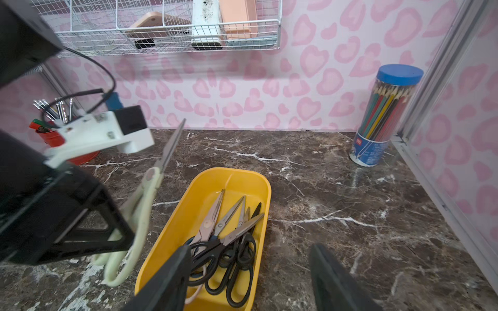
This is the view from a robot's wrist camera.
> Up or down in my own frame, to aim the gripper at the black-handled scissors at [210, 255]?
Down.
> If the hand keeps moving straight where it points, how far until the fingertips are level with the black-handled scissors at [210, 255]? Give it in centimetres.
11.8 cm.
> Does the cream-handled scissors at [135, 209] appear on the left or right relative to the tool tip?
Left.
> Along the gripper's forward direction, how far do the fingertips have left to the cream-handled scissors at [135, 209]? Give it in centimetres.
9.6 cm.
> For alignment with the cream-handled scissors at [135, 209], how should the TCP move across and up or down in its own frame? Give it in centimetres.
Left: 13.5 cm, down: 5.8 cm.
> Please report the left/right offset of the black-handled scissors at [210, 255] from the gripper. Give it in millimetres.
Left: 60 mm.
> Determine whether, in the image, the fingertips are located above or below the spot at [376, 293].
Above.
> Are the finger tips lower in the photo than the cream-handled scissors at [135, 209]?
Yes.
